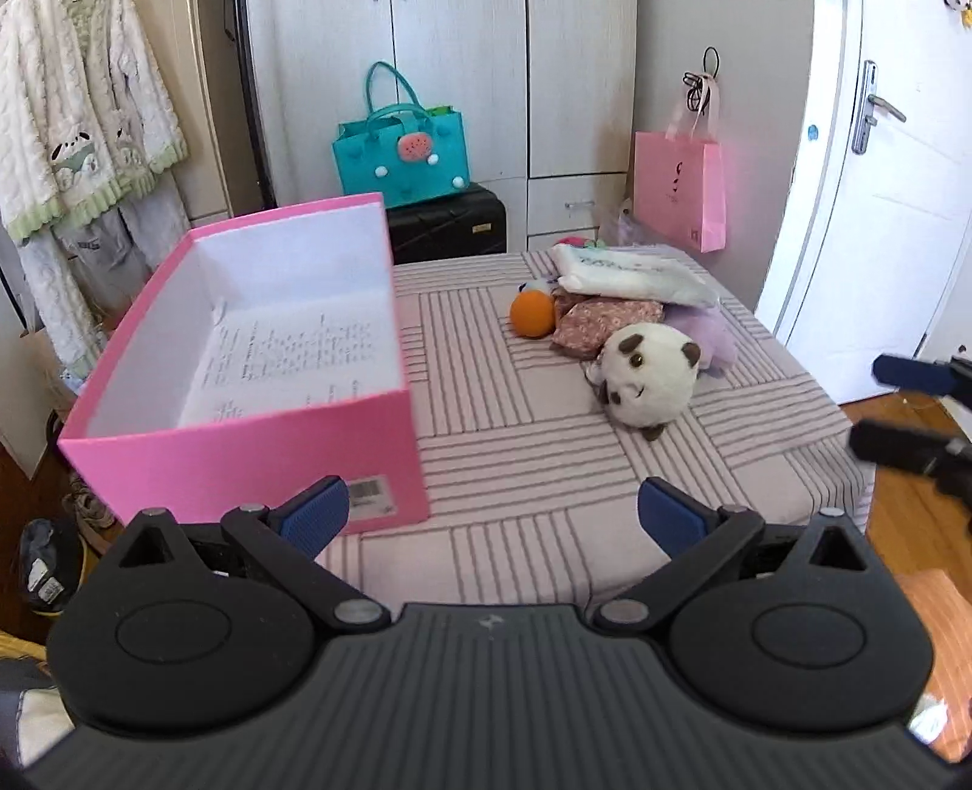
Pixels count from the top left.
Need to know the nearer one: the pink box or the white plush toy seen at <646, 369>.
white plush toy

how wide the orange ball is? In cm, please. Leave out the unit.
4

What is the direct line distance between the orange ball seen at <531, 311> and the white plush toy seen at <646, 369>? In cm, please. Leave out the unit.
13

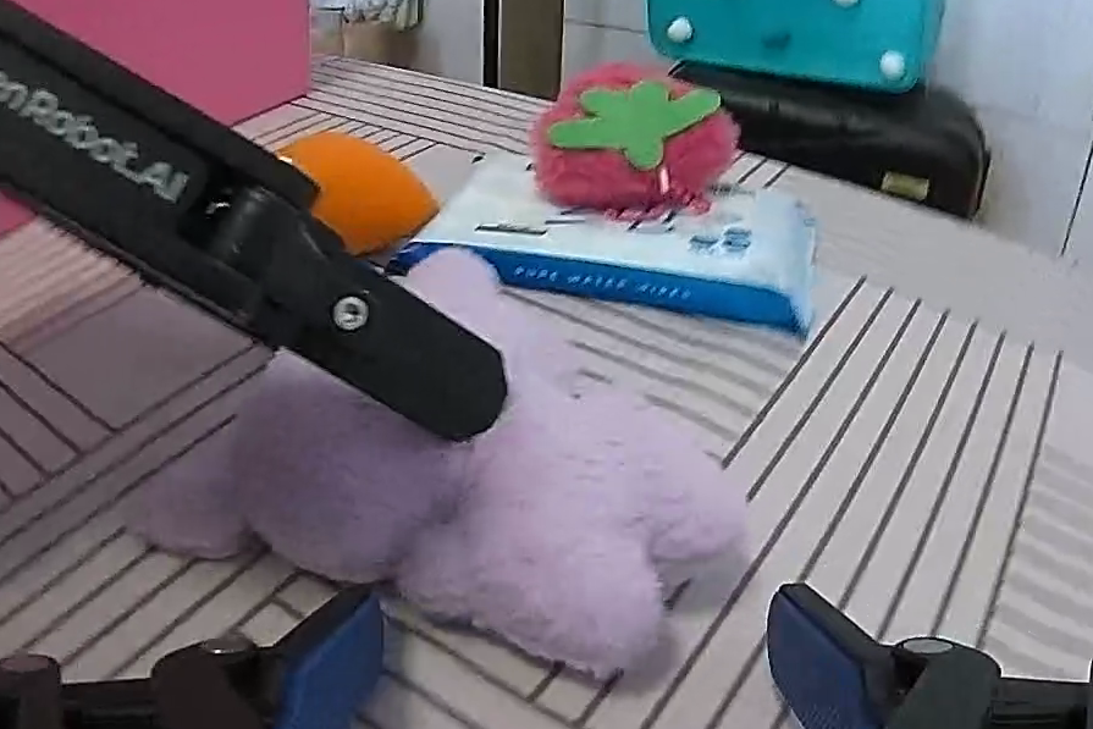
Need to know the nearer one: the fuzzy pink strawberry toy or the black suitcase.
fuzzy pink strawberry toy

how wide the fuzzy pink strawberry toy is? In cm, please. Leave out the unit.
7

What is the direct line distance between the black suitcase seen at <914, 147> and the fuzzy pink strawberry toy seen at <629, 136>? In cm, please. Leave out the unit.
65

